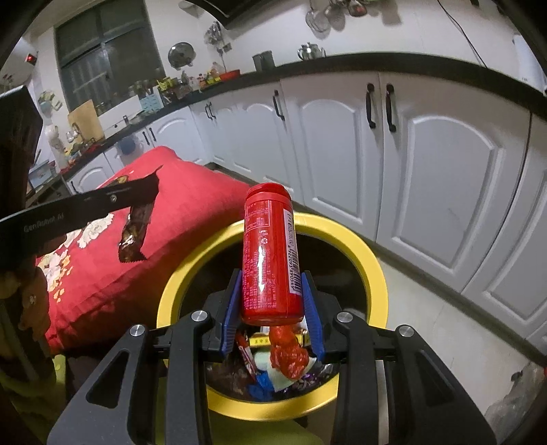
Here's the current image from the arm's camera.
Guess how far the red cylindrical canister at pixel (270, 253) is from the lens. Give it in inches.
About 4.5 in from the camera.
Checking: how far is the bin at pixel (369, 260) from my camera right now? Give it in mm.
The depth is 215 mm.
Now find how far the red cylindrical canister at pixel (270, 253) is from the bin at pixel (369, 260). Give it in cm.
I'd say 15.1 cm.
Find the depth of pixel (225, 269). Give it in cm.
Its depth is about 32.3 cm.
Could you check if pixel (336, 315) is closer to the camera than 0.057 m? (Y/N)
N.
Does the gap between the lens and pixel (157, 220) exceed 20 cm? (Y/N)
Y.
